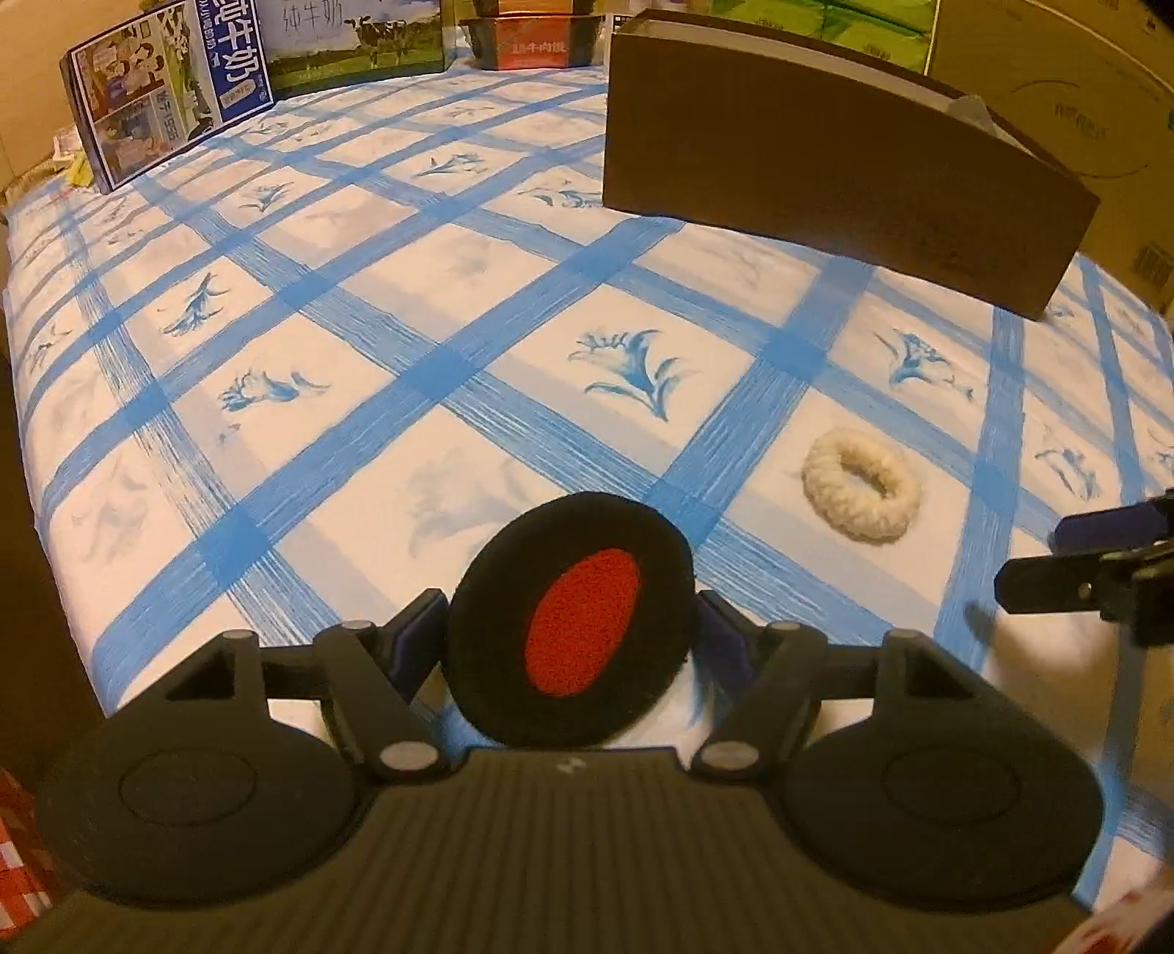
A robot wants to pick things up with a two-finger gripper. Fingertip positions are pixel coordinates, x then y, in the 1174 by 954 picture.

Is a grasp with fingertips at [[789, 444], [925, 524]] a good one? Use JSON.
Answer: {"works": true}

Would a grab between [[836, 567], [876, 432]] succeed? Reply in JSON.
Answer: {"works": true}

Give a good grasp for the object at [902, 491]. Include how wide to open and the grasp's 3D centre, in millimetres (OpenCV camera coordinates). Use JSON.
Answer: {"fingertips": [[788, 437], [924, 545]], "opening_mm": 71, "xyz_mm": [111, 10, 191]}

